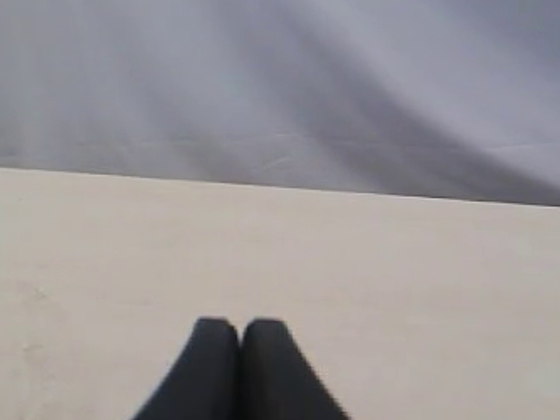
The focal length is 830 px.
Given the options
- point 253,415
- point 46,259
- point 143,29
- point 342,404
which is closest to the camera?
point 253,415

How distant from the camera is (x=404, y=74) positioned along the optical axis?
3.784 feet

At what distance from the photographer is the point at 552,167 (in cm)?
120.5

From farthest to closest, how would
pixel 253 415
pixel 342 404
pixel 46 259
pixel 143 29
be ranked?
pixel 143 29 > pixel 46 259 > pixel 342 404 > pixel 253 415

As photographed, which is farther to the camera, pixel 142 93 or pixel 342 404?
pixel 142 93

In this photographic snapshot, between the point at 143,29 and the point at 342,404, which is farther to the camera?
the point at 143,29

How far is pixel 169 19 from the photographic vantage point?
1.129 meters

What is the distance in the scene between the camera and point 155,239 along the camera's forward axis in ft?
2.085

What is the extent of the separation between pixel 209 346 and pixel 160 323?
436mm

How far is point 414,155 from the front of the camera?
1.204 metres

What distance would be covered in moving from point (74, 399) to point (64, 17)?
0.801 metres

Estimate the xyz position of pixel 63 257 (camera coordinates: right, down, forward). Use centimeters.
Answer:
(-16.0, 3.6, 60.6)

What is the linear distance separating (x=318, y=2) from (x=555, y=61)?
32.9 cm

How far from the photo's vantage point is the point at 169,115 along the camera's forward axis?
3.924ft

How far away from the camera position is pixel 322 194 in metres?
0.712

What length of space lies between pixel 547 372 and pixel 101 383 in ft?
0.842

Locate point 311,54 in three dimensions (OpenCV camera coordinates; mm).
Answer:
(44, -215, 1143)

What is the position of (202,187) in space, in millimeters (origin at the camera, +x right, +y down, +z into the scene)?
(-68, -20, 723)

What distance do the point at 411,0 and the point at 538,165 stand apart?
0.993ft

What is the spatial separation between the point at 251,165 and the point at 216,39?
196 mm

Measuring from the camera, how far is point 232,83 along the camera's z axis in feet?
3.833

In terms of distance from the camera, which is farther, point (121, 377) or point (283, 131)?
point (283, 131)

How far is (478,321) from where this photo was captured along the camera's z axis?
544 mm
